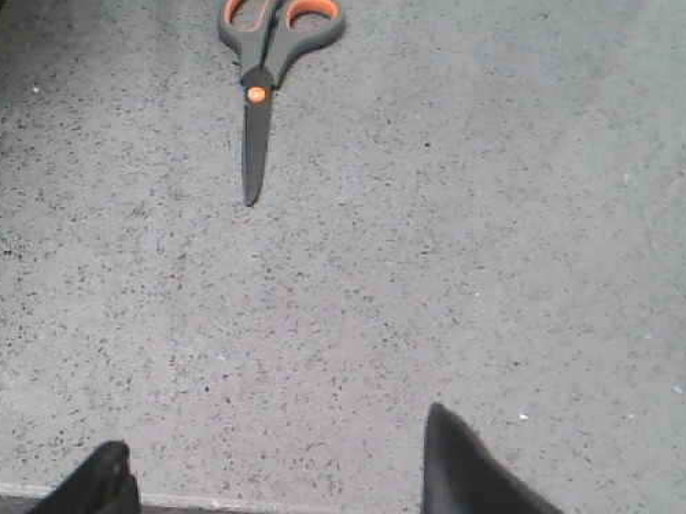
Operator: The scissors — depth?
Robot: 0.418 metres
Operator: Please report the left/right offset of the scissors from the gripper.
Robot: left 0.008 metres
